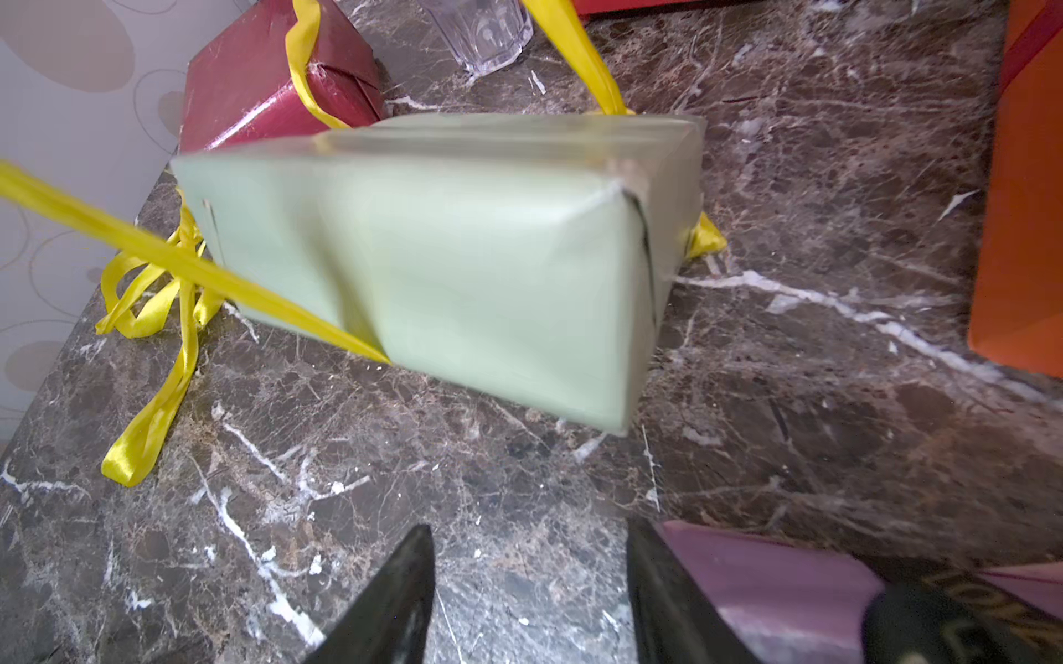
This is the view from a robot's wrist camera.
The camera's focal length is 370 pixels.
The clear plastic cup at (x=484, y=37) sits 10in from the camera.
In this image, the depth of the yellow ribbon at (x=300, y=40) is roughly 9in.
